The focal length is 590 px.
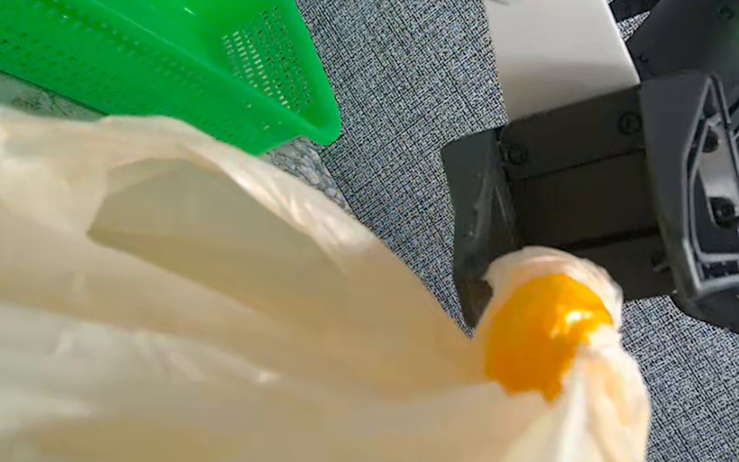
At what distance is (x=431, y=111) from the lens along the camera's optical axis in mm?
744

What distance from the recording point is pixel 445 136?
74.4cm

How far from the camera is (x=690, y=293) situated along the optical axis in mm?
102

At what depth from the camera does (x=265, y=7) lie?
23.90 inches

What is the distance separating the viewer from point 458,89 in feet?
2.385

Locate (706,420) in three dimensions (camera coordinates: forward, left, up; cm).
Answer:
(70.1, -40.8, -21.0)

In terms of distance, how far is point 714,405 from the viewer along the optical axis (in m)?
0.694

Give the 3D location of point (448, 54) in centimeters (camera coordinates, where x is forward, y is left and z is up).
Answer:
(72.3, -10.4, 21.2)

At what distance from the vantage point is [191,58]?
1.276ft

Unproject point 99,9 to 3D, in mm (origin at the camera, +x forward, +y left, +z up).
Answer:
(339, 153, 120)

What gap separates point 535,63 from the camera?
182 millimetres

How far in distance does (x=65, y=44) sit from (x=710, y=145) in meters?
0.354

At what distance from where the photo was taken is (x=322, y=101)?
1.773 ft
